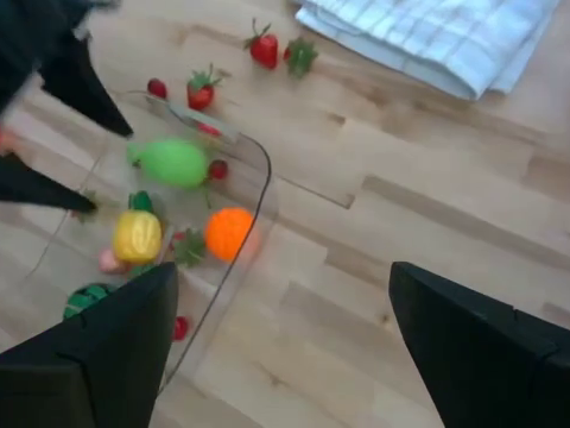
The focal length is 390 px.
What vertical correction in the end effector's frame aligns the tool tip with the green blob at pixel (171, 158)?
The TCP, moving up or down in the gripper frame to center on the green blob at pixel (171, 158), needs to go 2.4 cm down.

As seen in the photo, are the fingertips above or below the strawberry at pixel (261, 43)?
The fingertips appear below the strawberry at pixel (261, 43) in the photo.

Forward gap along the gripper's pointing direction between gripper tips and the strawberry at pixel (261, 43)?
Looking down the gripper's axis, the fingertips are behind the strawberry at pixel (261, 43) by 35.0 cm.

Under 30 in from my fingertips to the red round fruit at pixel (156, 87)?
yes

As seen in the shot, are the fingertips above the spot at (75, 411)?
Yes.

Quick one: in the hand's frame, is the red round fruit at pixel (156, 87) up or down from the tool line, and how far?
For the arm to point straight at the red round fruit at pixel (156, 87), its up/down shift in the gripper's frame is 3.5 cm up.

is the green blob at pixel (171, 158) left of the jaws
yes

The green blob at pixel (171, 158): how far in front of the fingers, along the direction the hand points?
Depth-wise, along the approach, the green blob at pixel (171, 158) lies in front of the fingers by 26.0 cm.

